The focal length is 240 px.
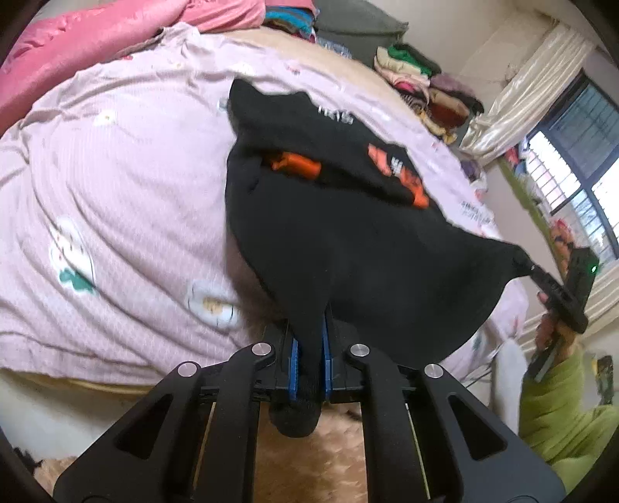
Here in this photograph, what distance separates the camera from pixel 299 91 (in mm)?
377

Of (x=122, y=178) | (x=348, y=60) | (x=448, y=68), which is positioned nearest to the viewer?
(x=122, y=178)

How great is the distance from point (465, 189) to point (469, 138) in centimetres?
147.3

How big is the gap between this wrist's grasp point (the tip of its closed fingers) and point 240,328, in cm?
5.5

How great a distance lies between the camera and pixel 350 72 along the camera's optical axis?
102.7 cm

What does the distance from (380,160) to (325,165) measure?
0.15 metres

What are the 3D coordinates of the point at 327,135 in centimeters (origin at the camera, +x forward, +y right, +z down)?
(33.4, 2.7, -16.9)

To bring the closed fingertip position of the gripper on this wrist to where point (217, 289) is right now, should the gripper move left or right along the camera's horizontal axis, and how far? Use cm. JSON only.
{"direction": "left", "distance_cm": 6.1}

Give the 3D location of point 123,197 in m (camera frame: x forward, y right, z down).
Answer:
(0.151, -0.154, -0.041)

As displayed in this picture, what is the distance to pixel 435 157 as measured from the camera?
0.70 metres

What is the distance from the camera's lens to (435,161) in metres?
0.67

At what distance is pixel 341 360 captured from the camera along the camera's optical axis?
0.244 feet

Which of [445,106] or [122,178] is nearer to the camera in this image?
[122,178]

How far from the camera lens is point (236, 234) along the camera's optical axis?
162 millimetres

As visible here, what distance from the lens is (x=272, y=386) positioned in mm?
64

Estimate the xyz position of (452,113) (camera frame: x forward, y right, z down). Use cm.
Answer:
(156.0, 125.4, -116.2)

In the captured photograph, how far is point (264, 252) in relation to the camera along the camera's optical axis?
153mm

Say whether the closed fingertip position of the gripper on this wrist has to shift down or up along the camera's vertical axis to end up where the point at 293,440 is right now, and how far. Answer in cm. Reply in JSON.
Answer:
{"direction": "down", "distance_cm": 11.1}

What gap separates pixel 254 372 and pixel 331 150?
0.30m

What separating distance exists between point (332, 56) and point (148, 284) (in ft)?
5.17

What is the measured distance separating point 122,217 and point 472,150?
221.5 cm

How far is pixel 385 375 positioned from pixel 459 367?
14.13 inches

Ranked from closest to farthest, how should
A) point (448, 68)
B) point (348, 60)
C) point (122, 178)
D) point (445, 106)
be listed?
point (122, 178) → point (348, 60) → point (445, 106) → point (448, 68)

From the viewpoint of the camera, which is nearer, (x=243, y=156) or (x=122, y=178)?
(x=122, y=178)

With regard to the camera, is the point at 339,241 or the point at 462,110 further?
the point at 462,110

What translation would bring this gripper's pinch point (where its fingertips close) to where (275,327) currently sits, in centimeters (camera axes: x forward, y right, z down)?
(-3.5, -1.4, -0.1)

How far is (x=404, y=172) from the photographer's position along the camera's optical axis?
400 mm
